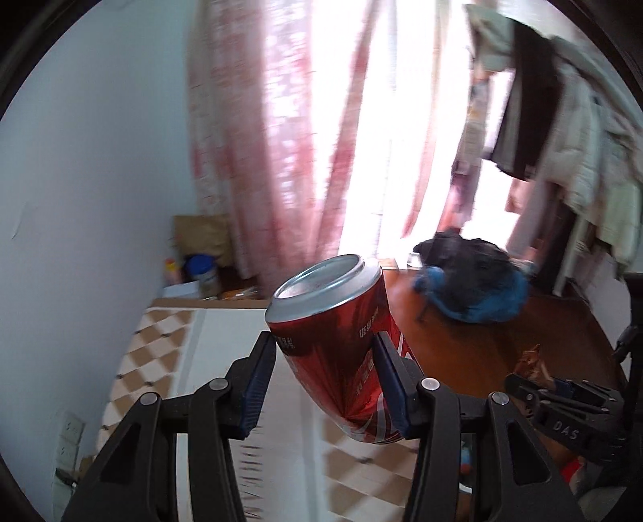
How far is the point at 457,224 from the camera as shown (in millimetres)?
1039

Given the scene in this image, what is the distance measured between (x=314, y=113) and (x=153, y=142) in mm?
680

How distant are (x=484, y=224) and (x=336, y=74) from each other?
1043mm

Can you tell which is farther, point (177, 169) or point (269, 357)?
point (177, 169)

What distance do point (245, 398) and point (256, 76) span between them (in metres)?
0.83

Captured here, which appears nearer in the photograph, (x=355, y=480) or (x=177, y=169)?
(x=355, y=480)

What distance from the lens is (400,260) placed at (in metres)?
1.28

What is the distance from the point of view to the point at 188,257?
42.64 inches

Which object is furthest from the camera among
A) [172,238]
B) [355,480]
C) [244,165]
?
[172,238]

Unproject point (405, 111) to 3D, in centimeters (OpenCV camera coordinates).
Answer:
(31.0, -61.6, 74.9)

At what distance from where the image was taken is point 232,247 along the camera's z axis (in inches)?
43.60

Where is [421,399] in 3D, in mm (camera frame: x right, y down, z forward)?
(32, 41, 68)

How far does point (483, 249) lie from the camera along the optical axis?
961 mm

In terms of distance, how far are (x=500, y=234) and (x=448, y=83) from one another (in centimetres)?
84.2

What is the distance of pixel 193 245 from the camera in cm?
105.4

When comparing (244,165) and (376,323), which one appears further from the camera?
(244,165)

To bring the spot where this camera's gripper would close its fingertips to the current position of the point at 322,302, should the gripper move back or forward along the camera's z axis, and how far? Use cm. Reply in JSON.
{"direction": "back", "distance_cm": 3.0}

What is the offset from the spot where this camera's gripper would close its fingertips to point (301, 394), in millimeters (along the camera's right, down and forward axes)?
(-35, 159, 230)

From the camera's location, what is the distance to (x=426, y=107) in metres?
0.73

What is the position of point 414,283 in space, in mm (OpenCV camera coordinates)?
(465, 50, 1193)

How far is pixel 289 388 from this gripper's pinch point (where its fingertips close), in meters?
0.29

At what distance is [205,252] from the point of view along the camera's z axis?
107.0 centimetres

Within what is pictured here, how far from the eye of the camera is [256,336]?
0.45 metres

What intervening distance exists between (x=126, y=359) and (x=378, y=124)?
3.331 feet

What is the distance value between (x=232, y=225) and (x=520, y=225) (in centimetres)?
124.2

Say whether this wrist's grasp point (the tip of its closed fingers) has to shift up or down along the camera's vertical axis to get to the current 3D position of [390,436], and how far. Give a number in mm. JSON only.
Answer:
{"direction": "down", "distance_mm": 50}

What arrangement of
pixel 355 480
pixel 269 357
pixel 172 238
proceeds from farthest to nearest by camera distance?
pixel 172 238
pixel 355 480
pixel 269 357
